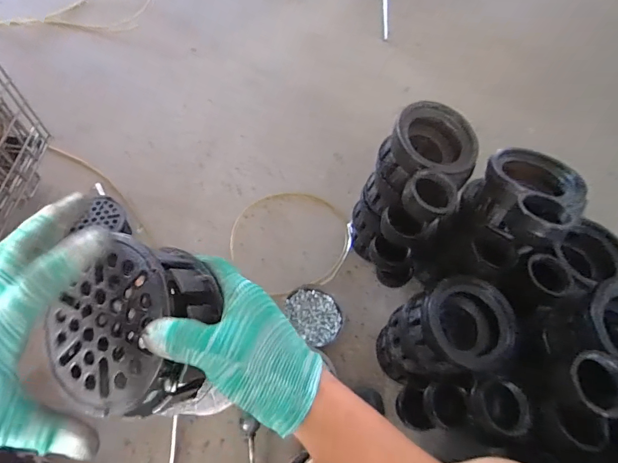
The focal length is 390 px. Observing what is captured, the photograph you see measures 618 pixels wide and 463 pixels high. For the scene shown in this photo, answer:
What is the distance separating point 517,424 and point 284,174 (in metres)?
0.732

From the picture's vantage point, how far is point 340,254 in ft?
3.067

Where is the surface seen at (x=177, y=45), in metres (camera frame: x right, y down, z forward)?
(-0.415, -0.584, 1.190)

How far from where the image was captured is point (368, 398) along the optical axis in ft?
2.592

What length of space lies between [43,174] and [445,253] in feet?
2.960

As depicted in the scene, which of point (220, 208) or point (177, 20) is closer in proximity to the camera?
point (220, 208)

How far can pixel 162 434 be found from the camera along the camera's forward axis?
2.301ft

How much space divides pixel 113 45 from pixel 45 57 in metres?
0.198

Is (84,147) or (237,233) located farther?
(84,147)

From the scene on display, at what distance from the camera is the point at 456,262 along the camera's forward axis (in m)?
0.746

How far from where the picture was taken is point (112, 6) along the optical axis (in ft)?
3.922

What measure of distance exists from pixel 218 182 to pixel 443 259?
0.554 meters

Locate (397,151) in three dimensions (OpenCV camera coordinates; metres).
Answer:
(0.150, -0.137, 0.683)

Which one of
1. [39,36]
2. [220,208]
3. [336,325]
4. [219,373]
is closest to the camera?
[219,373]

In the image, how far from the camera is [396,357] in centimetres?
74.5

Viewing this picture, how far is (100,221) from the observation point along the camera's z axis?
0.824 metres

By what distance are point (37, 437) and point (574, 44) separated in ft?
4.559

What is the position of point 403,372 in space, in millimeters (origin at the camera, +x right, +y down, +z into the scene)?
(184, 280, 792)

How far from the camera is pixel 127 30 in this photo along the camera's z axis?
46.26 inches

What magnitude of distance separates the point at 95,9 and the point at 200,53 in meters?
0.374

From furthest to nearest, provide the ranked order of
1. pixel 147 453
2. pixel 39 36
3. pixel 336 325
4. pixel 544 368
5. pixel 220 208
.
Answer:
pixel 39 36, pixel 220 208, pixel 336 325, pixel 147 453, pixel 544 368

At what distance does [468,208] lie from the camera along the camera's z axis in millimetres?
726

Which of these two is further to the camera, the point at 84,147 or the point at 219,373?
the point at 84,147
